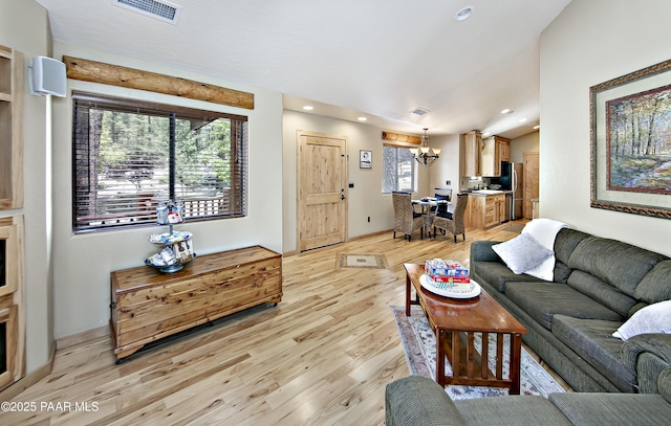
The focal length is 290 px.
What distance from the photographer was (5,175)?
163cm

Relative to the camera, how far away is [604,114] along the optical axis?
233cm

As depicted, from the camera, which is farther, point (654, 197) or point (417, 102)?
point (417, 102)

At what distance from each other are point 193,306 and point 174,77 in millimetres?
1987

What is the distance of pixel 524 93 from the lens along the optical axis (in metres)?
4.74

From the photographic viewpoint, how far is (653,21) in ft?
6.42

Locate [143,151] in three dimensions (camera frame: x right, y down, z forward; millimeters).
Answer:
(-1647, -530, 2461)

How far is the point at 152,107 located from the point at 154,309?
5.47 feet

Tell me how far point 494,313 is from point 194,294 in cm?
214

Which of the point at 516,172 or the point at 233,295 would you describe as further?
the point at 516,172

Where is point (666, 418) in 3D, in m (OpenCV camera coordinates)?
(1.17, 0.73, 1.02)

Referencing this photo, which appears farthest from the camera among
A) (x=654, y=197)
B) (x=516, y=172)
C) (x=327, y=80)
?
(x=516, y=172)

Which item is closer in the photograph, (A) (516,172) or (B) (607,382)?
(B) (607,382)

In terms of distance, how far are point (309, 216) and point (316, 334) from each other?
2.76 meters

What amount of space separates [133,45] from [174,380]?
2.47 meters

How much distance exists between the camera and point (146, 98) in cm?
243

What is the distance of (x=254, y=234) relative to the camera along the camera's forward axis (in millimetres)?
3174

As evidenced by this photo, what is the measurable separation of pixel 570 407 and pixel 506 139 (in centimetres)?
899

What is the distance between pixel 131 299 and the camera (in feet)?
6.48

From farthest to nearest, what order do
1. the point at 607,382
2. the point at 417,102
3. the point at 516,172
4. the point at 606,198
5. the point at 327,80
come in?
1. the point at 516,172
2. the point at 417,102
3. the point at 327,80
4. the point at 606,198
5. the point at 607,382

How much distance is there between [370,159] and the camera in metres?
5.92

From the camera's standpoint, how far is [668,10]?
6.10ft

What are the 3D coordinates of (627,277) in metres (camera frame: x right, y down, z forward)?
(1.87, 0.42, 1.84)
